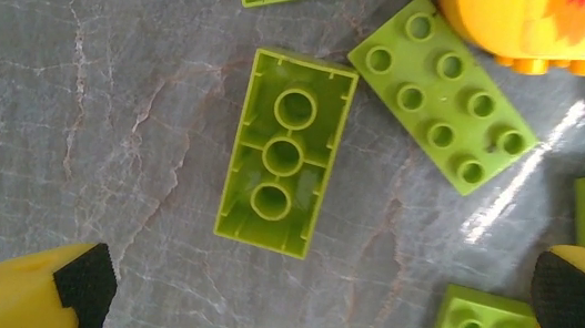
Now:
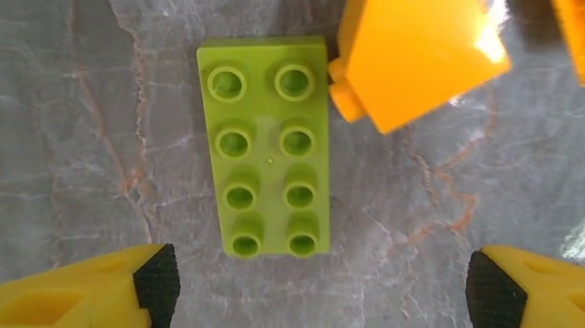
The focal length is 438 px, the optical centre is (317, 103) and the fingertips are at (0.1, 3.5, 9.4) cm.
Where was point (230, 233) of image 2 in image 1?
out of view
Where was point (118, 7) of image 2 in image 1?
[400, 248]
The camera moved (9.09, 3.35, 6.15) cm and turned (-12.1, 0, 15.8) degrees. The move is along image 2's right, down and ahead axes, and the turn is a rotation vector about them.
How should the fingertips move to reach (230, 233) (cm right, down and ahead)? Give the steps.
Match in image 1: out of view, so can't triangulate
Depth by eye ≈ 12.5 cm
Right of the camera = (x − centre x) × depth ÷ focal length = (230 − 317) × 12.5 ÷ 438 = -2.5 cm
Down from the camera = (y − centre y) × depth ÷ focal length = (233 − 103) × 12.5 ÷ 438 = 3.7 cm
From the fingertips = (right, down, depth) − fingertips = (-2.5, 3.7, 12.5) − (0.1, 3.5, 9.4) = (-2.6, 0.2, 3.1) cm
Would closing now pinch that exact spot? no
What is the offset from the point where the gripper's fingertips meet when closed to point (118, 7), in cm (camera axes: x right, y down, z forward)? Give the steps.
Match in image 1: (400, 248)
Lens distortion: small
Without the rotation = (400, 248) rotated by (12.1, 0, -15.8) degrees = (419, 125)
Parallax in x = 419 − 118 = 301 px
Pixels from centre = 419 − 317 = 102 px
Depth = (focal length × move right − pixels from centre × move ahead) ÷ parallax = (438 × 9.09 − 102 × 6.15) ÷ 301 = (3981.42 − 627.3) ÷ 301 = 3354.12 ÷ 301 = 11.1 cm
Right of the camera = (x − centre x) × depth ÷ focal length = (118 − 317) × 11.1 ÷ 438 = -5.0 cm
Down from the camera = (y − centre y) × depth ÷ focal length = (7 − 103) × 11.1 ÷ 438 = -2.4 cm
From the fingertips = (right, down, depth) − fingertips = (-5.0, -2.4, 11.1) − (0.1, 3.5, 9.4) = (-5.1, -5.9, 1.7) cm
Would closing now pinch that exact spot? no
